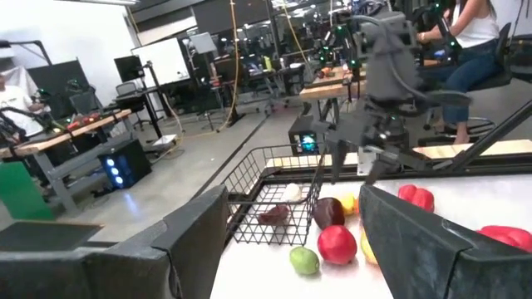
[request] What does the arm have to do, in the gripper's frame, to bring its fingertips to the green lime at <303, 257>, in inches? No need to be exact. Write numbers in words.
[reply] two inches to the right, eleven inches down, eleven inches forward
